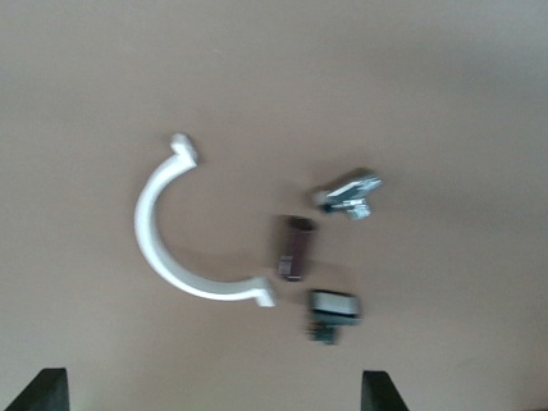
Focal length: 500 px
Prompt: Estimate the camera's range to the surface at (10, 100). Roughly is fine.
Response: 45 centimeters from the camera.

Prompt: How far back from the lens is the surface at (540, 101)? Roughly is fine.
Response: Looks like 45 centimeters.

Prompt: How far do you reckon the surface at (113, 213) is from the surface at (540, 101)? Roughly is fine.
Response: About 42 centimeters apart.

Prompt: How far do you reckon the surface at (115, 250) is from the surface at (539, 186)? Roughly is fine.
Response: About 43 centimeters, straight-line.

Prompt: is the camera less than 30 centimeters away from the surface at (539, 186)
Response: no

